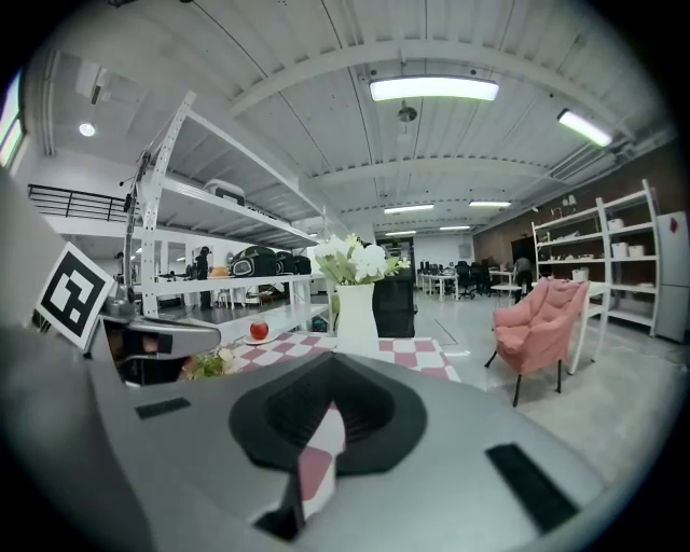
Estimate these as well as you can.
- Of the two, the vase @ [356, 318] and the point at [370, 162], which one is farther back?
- It's the point at [370, 162].
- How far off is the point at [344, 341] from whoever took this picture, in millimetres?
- Estimated at 307 millimetres.
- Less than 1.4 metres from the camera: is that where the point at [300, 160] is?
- No
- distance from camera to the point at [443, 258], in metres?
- The depth is 4.988 metres.
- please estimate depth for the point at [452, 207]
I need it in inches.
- Maybe 165.9 inches.
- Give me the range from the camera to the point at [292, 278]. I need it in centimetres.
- The point at [292, 278] sits about 135.6 centimetres away.
